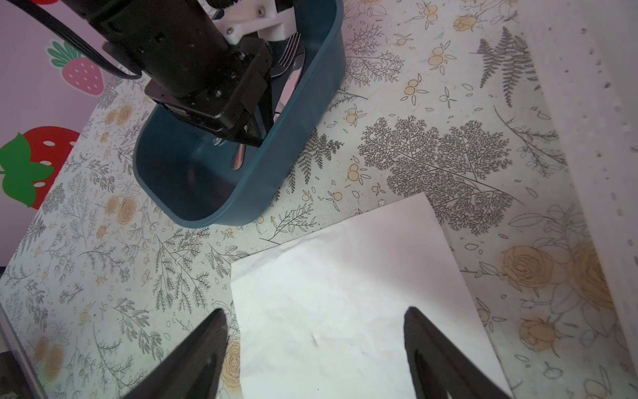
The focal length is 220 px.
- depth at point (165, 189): 0.233 metres.
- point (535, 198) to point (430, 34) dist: 0.174 metres.
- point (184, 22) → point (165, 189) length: 0.157 metres.
